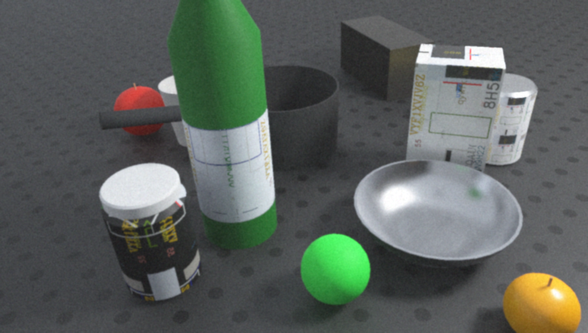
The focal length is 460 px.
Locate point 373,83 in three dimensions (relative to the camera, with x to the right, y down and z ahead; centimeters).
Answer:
(14.8, -15.4, 85.7)

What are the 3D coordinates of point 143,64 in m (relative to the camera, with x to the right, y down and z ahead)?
(-0.342, -0.231, 1.048)

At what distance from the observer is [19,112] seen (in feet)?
2.833

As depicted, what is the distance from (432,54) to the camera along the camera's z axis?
549mm

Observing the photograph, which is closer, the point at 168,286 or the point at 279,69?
the point at 168,286

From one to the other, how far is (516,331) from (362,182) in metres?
0.220

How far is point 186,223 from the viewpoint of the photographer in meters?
0.444

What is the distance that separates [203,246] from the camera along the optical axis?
1.745 ft

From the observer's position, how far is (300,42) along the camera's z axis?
1126 mm

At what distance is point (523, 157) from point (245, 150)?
0.425 metres

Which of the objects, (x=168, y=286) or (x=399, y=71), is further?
(x=399, y=71)

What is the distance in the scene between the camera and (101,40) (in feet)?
3.998

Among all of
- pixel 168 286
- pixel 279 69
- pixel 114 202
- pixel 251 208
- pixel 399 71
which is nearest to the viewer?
pixel 114 202

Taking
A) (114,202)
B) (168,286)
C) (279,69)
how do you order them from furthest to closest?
(279,69) > (168,286) > (114,202)

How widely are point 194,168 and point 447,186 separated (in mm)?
308

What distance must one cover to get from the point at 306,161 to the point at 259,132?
7.81 inches

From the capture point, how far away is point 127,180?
0.436 m

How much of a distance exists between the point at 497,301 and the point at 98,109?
0.734 m

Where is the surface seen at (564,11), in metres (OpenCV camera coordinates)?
(0.727, -0.417, 1.239)

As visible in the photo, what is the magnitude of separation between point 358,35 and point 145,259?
0.611m

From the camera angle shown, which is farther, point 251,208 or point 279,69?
point 279,69

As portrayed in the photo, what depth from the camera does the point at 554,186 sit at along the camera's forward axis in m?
0.595

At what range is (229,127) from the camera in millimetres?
440
